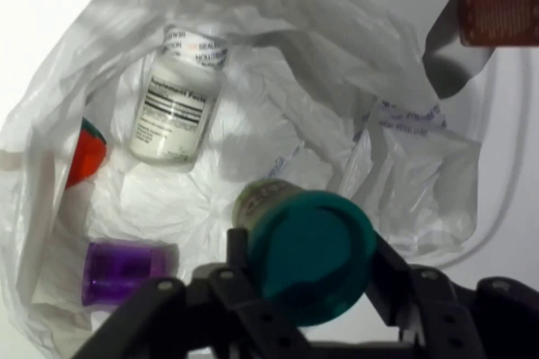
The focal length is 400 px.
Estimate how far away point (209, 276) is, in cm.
12.6
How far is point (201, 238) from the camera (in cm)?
32.1
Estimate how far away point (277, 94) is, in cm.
29.3
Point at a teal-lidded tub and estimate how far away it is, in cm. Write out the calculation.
Position in the image: (310, 251)
Endpoints: (247, 242), (368, 273)
Size in pixels = sqrt((368 - 247)^2 + (273 - 242)^2) = 125 px
Real size: about 4.7 cm
Depth = focal length * real size / size in pixels = 400 * 4.7 / 125 = 15.0 cm
